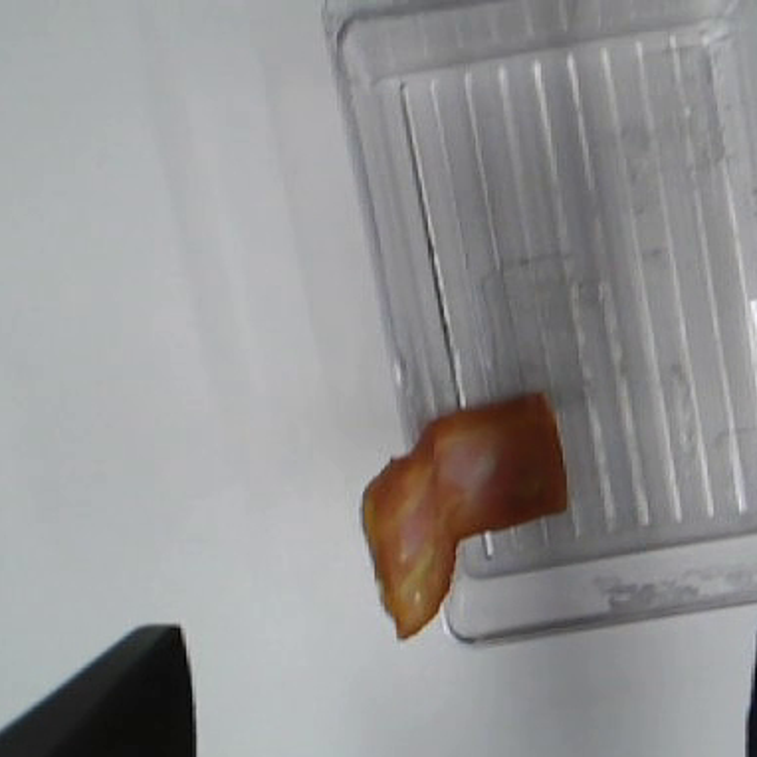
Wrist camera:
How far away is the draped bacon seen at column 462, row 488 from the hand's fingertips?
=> 205 mm
